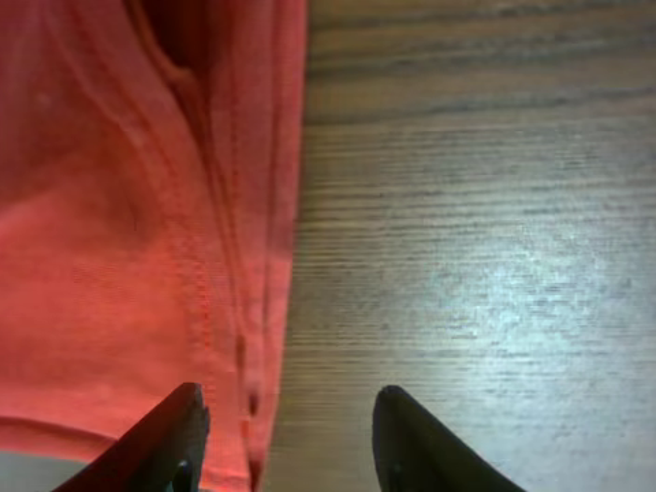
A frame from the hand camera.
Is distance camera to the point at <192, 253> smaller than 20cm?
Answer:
Yep
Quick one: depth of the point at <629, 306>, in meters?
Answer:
0.132
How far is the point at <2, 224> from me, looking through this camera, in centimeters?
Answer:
12.1
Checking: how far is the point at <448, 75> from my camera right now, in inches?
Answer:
4.0
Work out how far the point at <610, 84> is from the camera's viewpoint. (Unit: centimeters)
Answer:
10.3
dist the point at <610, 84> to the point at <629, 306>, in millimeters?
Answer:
64
